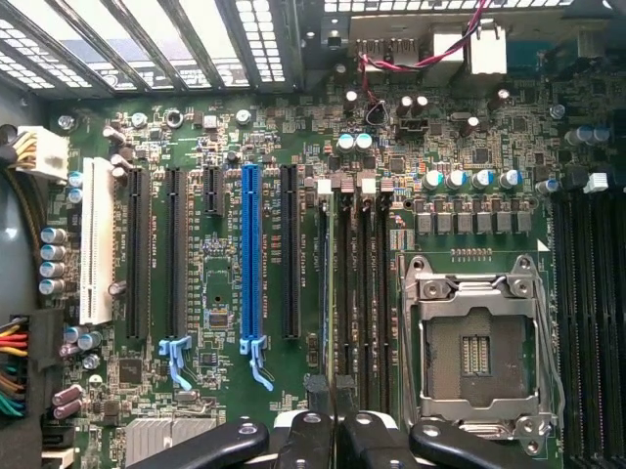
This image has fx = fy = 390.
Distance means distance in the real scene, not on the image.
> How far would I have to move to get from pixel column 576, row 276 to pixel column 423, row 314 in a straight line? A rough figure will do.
9 cm.
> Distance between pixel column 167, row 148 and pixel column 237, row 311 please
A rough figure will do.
10 cm.
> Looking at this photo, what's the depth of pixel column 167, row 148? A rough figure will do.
21 cm.
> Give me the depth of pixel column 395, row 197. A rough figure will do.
21 cm.
